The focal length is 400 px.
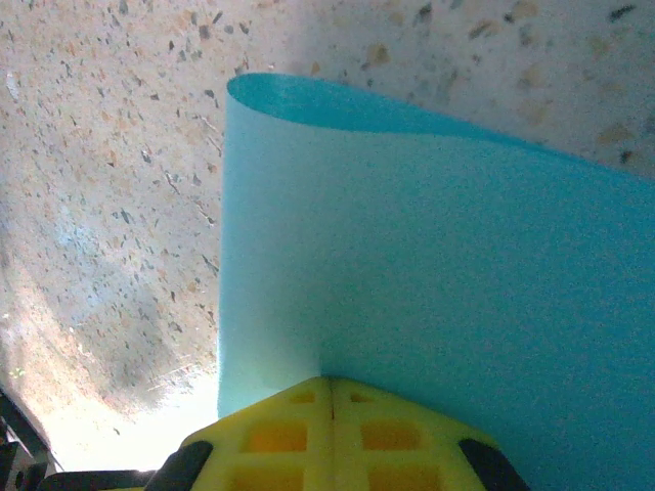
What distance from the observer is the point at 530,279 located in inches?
2.39

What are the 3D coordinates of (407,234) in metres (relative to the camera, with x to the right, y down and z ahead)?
(0.014, -0.003, 0.069)

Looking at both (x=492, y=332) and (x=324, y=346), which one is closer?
(x=492, y=332)

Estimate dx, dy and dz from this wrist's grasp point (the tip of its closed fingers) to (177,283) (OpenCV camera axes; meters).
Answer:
(-0.046, -0.024, 0.026)

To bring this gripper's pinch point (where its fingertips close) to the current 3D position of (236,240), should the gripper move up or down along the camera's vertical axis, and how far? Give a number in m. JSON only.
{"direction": "up", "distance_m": 0.037}

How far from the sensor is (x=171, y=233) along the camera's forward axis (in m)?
0.113

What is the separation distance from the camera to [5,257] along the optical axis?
21.9 centimetres

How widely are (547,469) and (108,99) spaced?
0.438 ft

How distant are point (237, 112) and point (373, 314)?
4.9 centimetres

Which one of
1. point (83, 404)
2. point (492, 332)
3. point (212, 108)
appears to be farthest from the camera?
point (83, 404)

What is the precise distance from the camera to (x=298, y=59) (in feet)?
0.231

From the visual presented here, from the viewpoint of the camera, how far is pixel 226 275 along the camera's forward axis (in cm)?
10.2

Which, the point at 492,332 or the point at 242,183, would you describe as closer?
the point at 492,332

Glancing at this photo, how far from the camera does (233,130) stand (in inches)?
3.30

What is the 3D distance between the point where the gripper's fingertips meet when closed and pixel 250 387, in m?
0.031

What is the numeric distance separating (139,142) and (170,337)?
0.064 metres

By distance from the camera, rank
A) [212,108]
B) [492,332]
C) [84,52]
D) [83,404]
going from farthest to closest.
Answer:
1. [83,404]
2. [84,52]
3. [212,108]
4. [492,332]

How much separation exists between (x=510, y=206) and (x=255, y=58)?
5.3 cm

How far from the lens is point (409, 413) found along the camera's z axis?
73 mm

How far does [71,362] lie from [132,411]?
0.059m

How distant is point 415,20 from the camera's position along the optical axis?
0.187 ft

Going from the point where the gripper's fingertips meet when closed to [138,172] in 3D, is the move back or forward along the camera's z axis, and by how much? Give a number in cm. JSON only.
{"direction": "forward", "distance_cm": 2.0}

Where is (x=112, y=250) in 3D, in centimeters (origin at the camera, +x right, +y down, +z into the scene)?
(-7.5, 0.0, 13.8)

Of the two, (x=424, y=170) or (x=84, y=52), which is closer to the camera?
(x=424, y=170)

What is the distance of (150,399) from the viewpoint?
16.2cm

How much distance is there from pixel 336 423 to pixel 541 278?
0.135 feet

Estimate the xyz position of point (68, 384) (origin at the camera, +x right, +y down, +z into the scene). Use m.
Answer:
(-0.150, 0.077, 0.228)
